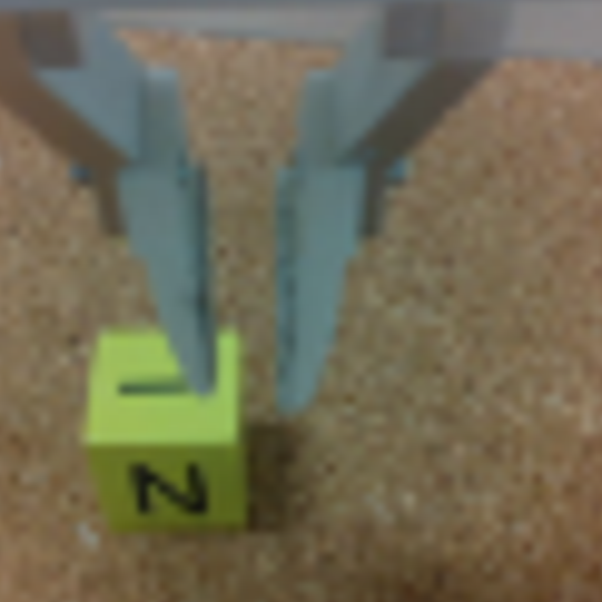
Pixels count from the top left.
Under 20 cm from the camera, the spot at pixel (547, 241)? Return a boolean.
false
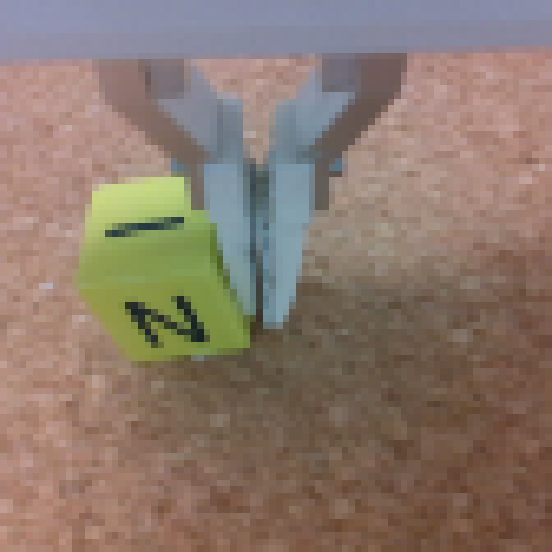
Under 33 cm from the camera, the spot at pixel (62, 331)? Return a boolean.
true
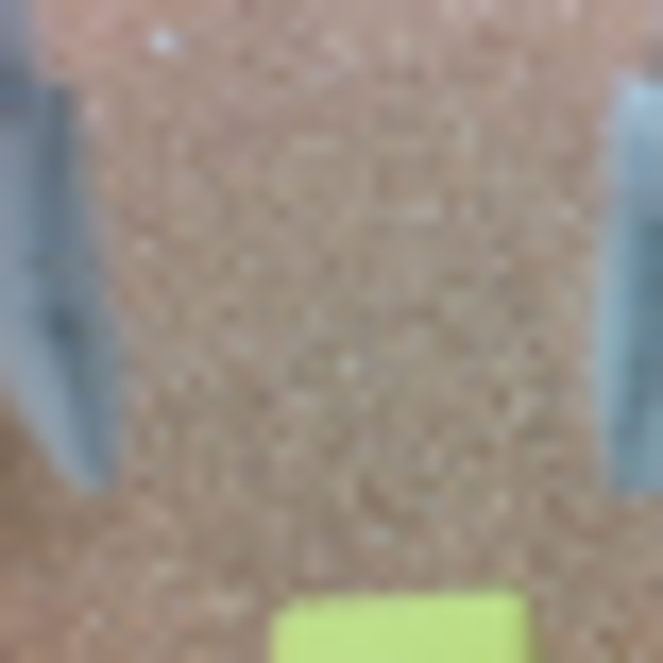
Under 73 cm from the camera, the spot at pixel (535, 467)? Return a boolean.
true
